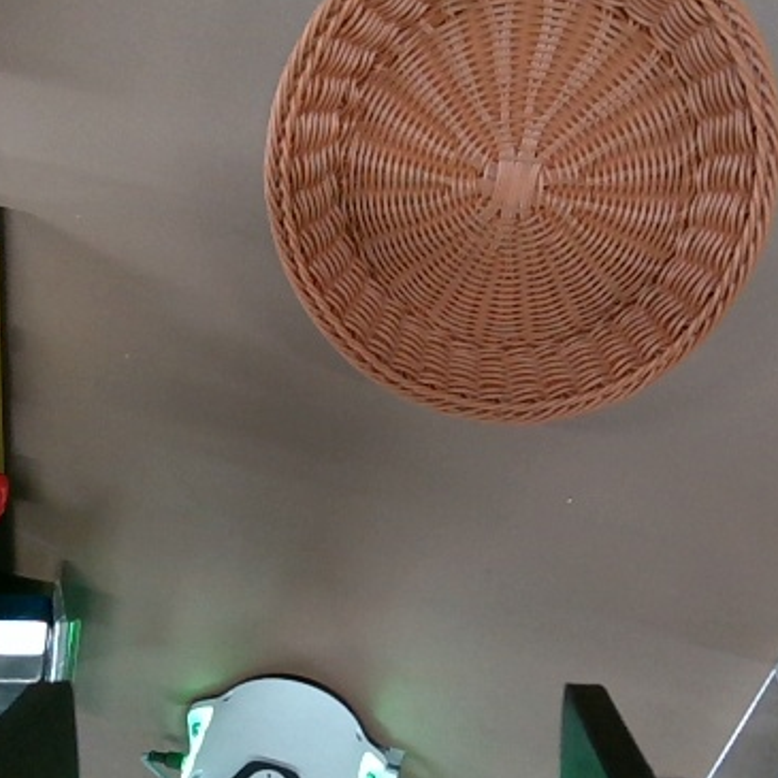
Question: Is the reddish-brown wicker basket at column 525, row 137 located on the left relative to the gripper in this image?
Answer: No

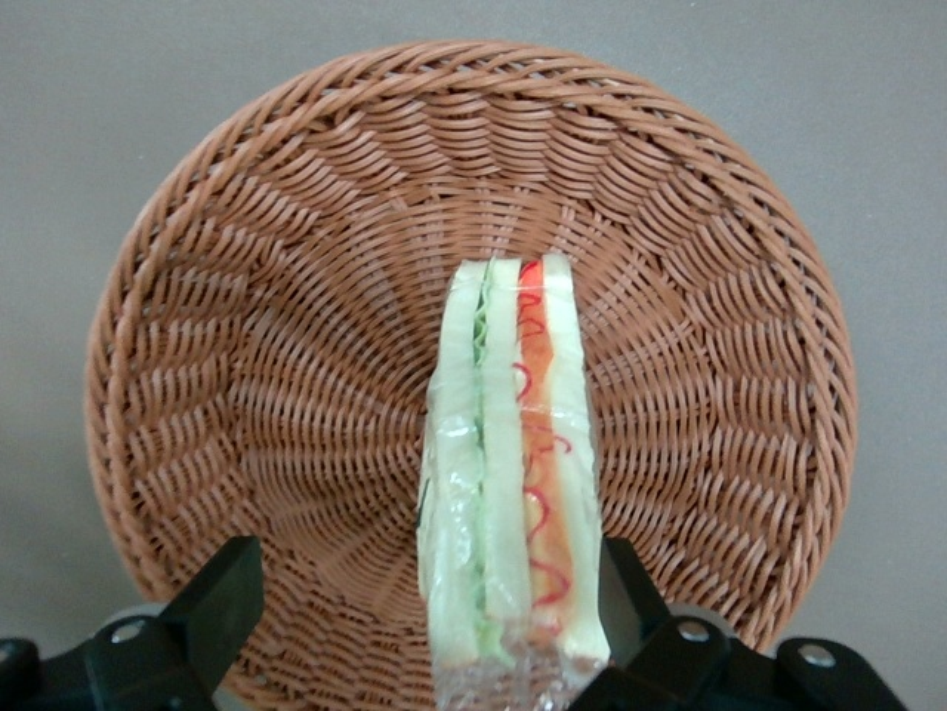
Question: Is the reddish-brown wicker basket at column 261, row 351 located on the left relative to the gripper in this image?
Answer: Yes

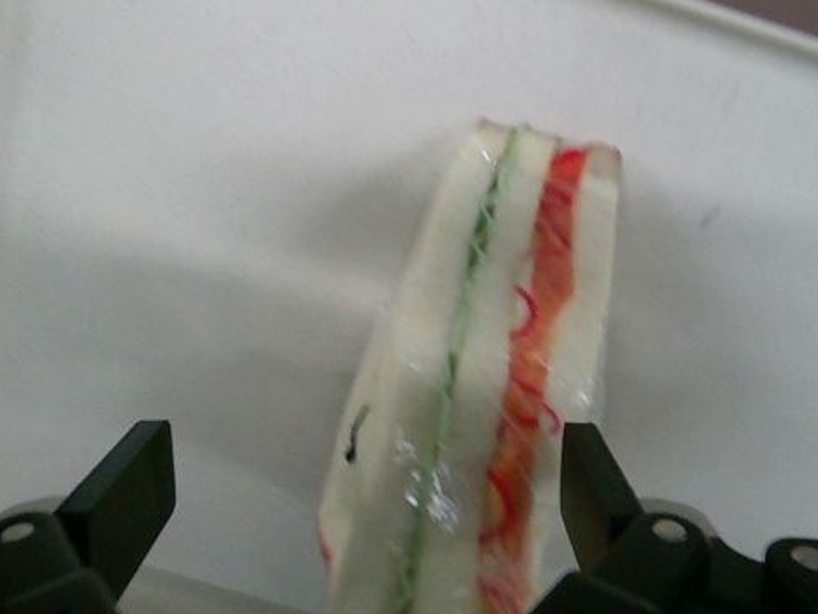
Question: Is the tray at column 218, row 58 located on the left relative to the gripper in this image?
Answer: Yes

